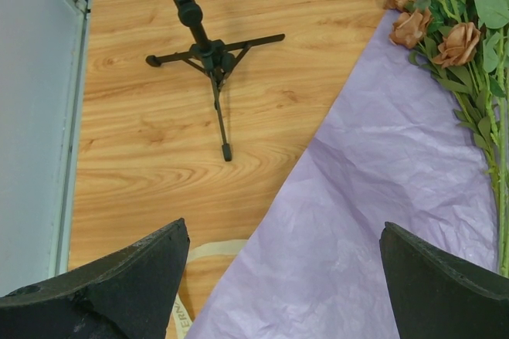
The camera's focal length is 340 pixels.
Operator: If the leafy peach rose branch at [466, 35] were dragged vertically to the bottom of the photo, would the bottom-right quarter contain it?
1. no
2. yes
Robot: 2
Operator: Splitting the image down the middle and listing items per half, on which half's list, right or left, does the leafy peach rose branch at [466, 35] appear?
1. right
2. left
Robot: 1
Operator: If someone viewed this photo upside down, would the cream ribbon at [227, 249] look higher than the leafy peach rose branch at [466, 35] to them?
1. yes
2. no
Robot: 1
